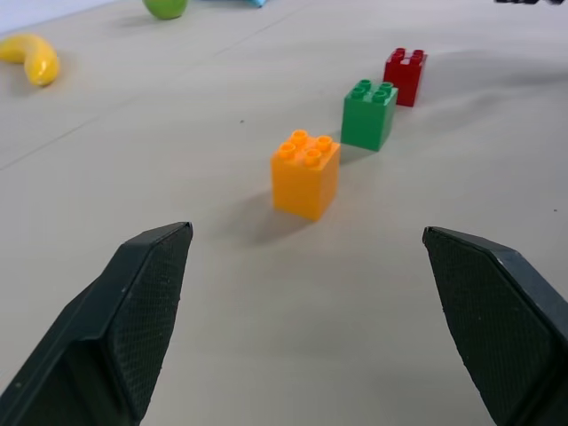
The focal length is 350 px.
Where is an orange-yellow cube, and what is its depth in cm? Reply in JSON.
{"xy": [304, 164], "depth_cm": 18.8}
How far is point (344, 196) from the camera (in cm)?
22.8
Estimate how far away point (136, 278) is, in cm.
6.5
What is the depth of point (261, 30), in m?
0.494
